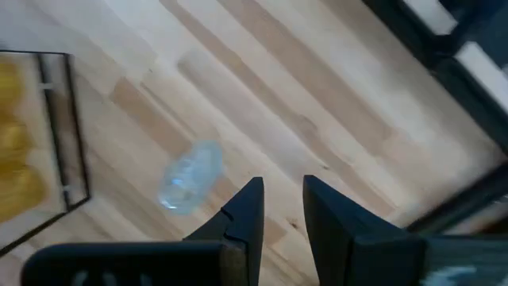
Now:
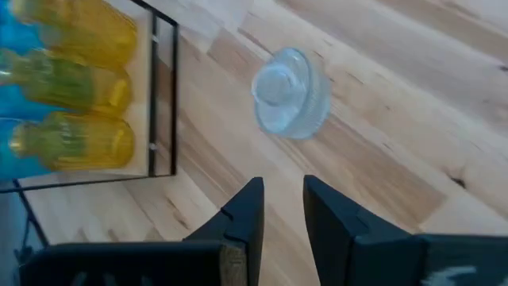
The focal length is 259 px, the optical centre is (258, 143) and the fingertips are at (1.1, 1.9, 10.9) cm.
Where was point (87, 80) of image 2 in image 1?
out of view
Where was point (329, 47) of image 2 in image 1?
[223, 125]
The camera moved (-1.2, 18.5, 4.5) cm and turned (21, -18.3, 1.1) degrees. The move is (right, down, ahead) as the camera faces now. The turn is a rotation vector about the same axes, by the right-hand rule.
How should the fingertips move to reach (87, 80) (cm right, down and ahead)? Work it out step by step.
Same point in image 1: out of view, so can't triangulate
Estimated depth ≈ 27.4 cm
Right of the camera ≈ -18.3 cm
Down from the camera ≈ -6.7 cm
Offset = (right, down, depth) - fingertips = (-18.3, -6.7, 27.4) - (1.1, 1.9, 10.9) = (-19.4, -8.6, 16.5) cm
Between the fingers? no
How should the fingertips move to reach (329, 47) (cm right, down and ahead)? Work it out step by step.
Same point in image 1: (223, 125)
Lens distortion: small
Without the rotation = (223, 125) rotated by (-21, 18.3, -1.1) degrees = (308, 223)
Disparity in y = 223 - 47 = 176 px
Pixels from centre = 223 - 143 = 80 px
Depth = (focal length * move down - pixels from centre * move ahead) / disparity = (259 * 18.5 - 80 * 4.5) / 176 = (4791.5 - 360) / 176 = 4431.5 / 176 = 25.2 cm
Right of the camera = (x - centre x) * depth / focal length = (329 - 258) * 25.2 / 259 = 6.9 cm
Down from the camera = (y - centre y) * depth / focal length = (47 - 143) * 25.2 / 259 = -9.3 cm
Offset = (right, down, depth) - fingertips = (6.9, -9.3, 25.2) - (1.1, 1.9, 10.9) = (5.8, -11.2, 14.3) cm
Between the fingers? no
